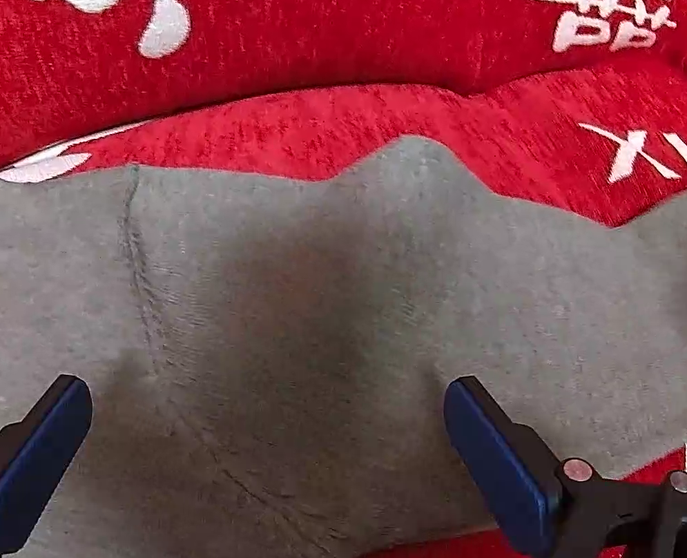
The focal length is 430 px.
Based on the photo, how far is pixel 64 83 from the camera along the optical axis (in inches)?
7.27

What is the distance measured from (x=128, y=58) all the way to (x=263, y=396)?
7.55 inches

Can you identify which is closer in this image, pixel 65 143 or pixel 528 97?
pixel 65 143

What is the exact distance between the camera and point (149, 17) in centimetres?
17.3

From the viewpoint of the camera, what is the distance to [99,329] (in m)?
0.139

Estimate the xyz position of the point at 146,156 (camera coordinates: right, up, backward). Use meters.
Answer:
(-0.111, 0.071, -0.218)

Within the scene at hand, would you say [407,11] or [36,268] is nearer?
[36,268]

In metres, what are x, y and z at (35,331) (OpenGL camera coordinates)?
(-0.122, -0.023, -0.138)

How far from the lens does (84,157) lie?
0.730 ft

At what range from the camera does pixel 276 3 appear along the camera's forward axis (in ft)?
0.625

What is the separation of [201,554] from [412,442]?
2.73 inches

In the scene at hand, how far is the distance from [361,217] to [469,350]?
0.196 feet

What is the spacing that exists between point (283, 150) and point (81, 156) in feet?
0.436

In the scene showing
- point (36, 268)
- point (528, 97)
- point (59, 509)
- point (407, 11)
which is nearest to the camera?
point (59, 509)

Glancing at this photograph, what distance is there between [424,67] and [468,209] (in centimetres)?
15.0

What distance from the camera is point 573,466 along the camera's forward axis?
7.5 cm

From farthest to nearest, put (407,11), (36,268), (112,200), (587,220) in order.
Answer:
(407,11) → (587,220) → (112,200) → (36,268)

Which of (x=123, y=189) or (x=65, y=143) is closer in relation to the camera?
(x=123, y=189)

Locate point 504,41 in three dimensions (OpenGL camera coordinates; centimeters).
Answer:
(12.9, 17.2, -26.8)

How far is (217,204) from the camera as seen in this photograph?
177 millimetres

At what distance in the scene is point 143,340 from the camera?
0.137 meters

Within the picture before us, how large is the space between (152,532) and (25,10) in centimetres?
24.4

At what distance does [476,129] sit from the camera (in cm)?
25.3
